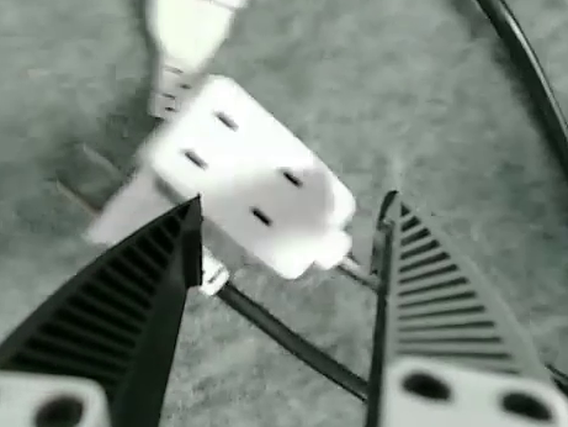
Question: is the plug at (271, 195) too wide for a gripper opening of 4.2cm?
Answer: No.

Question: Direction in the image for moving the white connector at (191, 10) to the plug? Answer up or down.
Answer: Down.

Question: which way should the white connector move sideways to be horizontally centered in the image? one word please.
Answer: Right.

